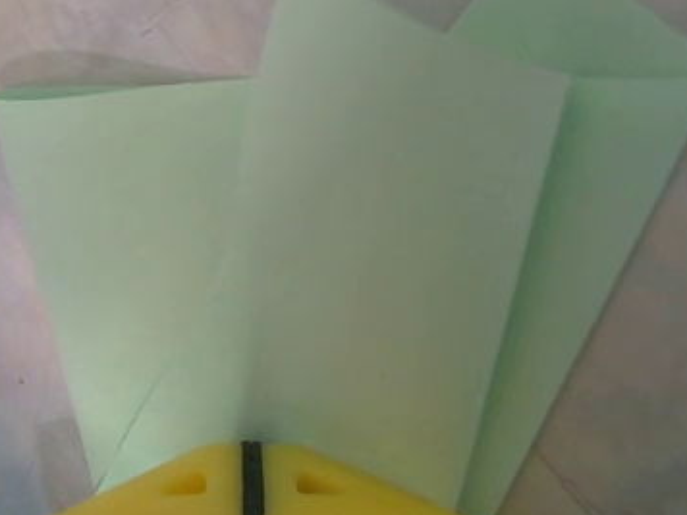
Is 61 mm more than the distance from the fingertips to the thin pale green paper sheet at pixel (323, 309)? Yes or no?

Yes

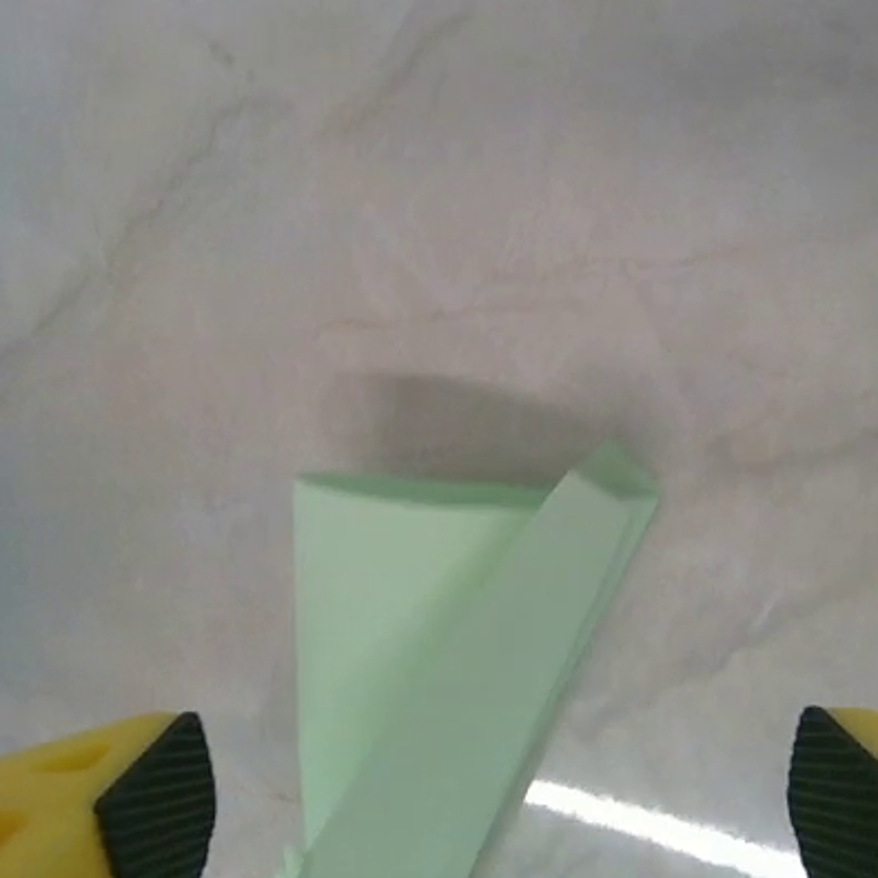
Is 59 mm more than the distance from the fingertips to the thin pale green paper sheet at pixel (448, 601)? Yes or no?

No

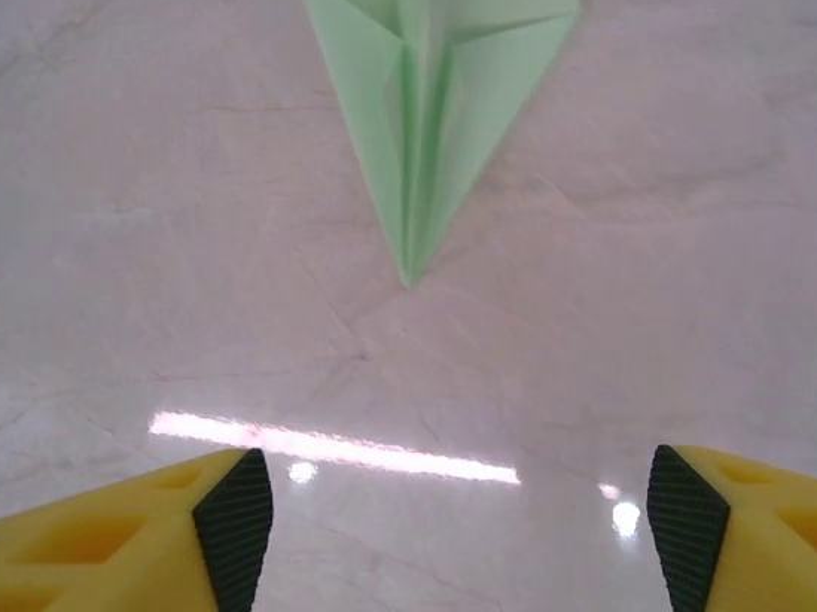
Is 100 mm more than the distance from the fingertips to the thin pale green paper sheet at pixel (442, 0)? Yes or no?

No

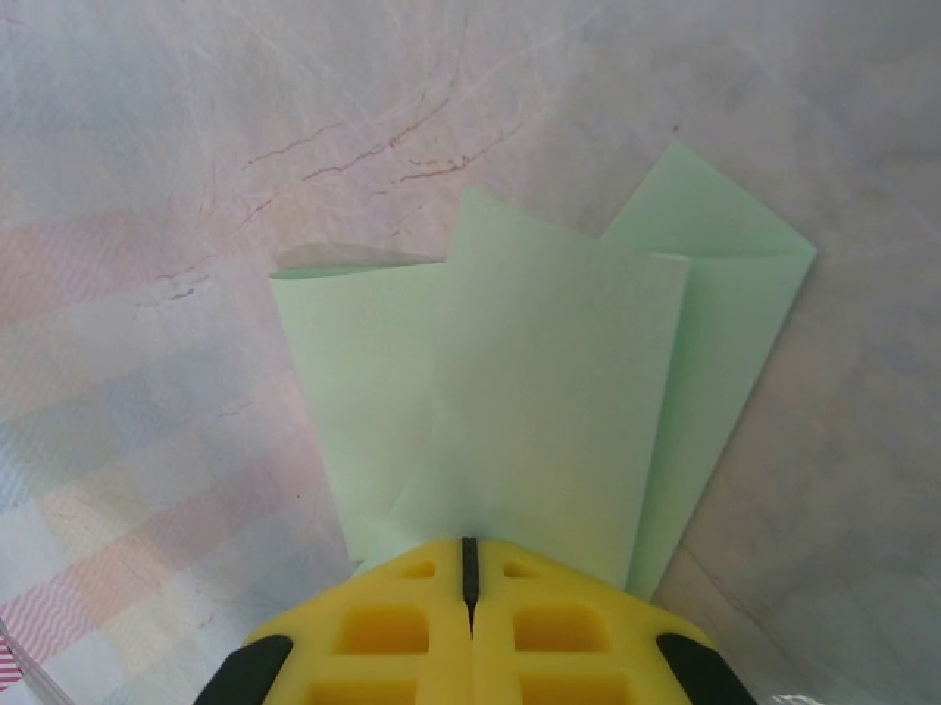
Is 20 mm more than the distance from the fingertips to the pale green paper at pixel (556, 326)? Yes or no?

No

